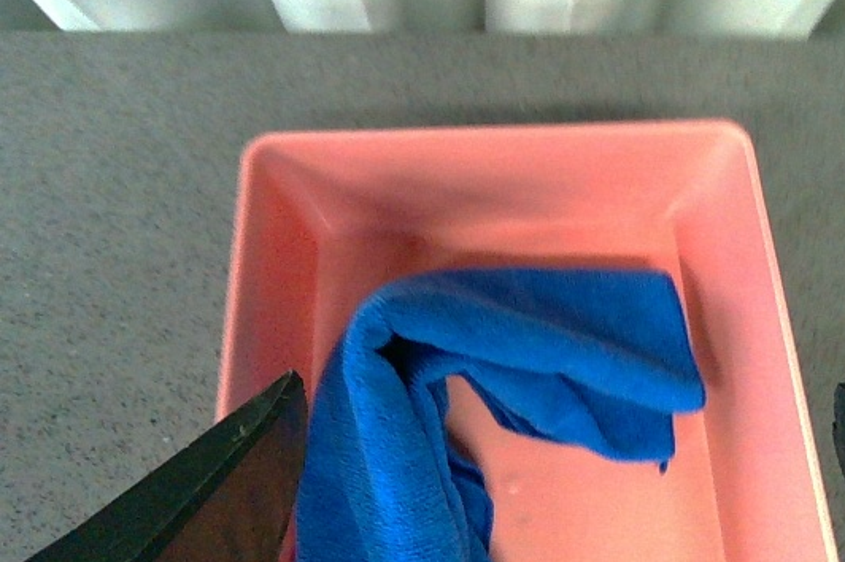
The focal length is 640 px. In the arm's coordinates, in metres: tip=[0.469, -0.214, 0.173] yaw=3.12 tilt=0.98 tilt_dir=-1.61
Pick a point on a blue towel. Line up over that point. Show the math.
Blue towel: at (388, 459)
Where the gripper would land: (507, 509)
Error right in the picture: about -0.053 m
Error up in the picture: about 0.014 m
Picture right, in the arm's axes = (cos(yaw), sin(yaw)) = (cos(3.12), sin(3.12)) = (-1.000, 0.022)
Picture up, in the arm's axes = (-sin(yaw), cos(yaw)) = (-0.022, -1.000)
Move = error right * picture right + error up * picture up = -0.053 * (-1.000, 0.022) + 0.014 * (-0.022, -1.000) = (0.053, -0.015) m
Target = tip + move = (0.469, -0.214) + (0.053, -0.015) = (0.522, -0.229) m
Length of the move = sqrt(0.053^2 + (-0.015)^2) = 0.055 m
Lined up already (within 0.02 m)? 0.055 >= 0.02, so no
